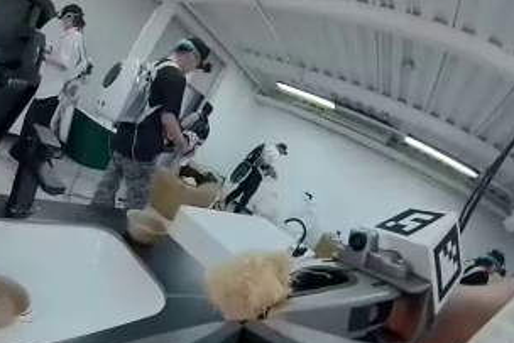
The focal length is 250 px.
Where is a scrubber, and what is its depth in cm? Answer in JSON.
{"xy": [252, 283], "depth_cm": 14.2}
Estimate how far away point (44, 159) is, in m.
0.423
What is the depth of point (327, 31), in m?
2.591
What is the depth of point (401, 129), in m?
3.658
